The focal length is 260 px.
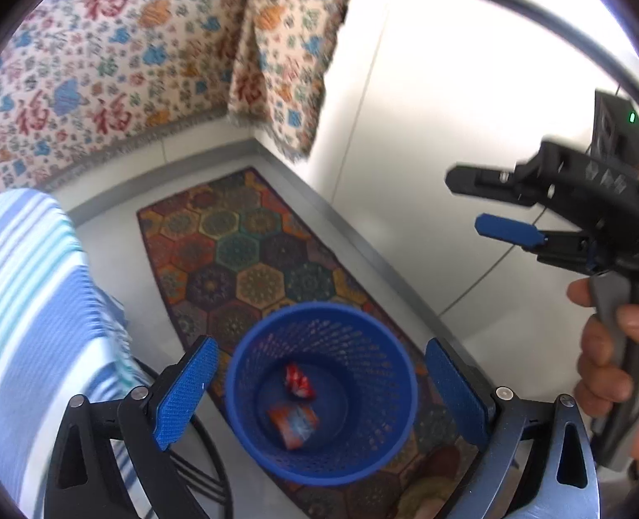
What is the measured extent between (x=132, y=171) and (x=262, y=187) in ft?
1.49

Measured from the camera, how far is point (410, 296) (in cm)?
64.8

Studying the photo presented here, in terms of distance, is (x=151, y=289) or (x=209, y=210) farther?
(x=209, y=210)

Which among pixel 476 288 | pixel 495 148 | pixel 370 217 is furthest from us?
pixel 370 217

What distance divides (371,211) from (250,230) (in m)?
0.35

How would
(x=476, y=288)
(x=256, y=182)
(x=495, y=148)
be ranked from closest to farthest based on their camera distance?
1. (x=495, y=148)
2. (x=476, y=288)
3. (x=256, y=182)

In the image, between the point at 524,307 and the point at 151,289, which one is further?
the point at 151,289

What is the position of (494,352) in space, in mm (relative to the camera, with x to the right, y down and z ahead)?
(369, 194, 422)

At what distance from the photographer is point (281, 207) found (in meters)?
0.80

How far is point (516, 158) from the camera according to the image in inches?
10.93

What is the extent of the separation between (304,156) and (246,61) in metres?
0.33

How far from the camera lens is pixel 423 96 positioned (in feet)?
1.16

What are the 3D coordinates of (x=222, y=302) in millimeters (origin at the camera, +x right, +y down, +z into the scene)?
(-229, 100, 573)

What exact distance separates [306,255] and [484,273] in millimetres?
452

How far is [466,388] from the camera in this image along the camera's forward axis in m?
0.07

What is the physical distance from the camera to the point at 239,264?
25.40 inches

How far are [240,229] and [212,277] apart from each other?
0.18 metres

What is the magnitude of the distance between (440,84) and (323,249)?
0.52m

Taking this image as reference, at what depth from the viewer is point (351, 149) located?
54.0 cm

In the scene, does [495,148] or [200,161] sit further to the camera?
[200,161]

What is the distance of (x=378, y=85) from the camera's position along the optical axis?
1.325 ft

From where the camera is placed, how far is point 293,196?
837mm

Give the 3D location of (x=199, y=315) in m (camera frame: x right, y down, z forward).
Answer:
(-0.278, 0.129, 0.537)
